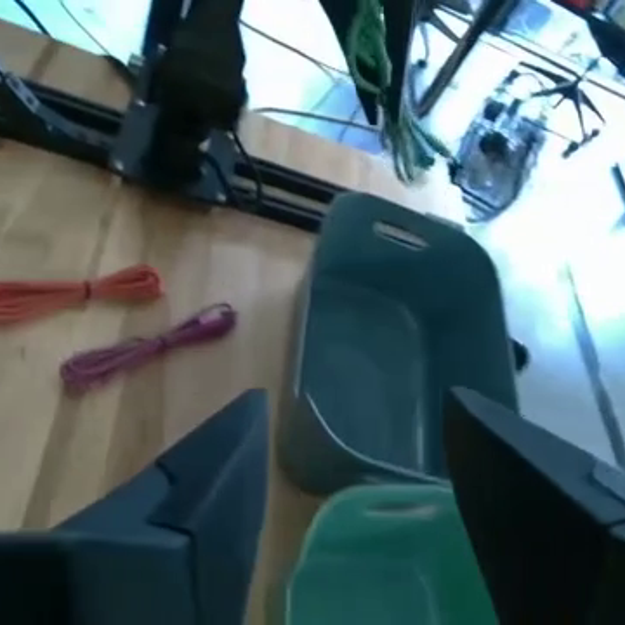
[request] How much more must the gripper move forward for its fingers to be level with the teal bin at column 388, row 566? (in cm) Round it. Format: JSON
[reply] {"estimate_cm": 27}
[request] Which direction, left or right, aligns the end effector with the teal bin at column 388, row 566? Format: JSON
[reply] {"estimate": "right"}
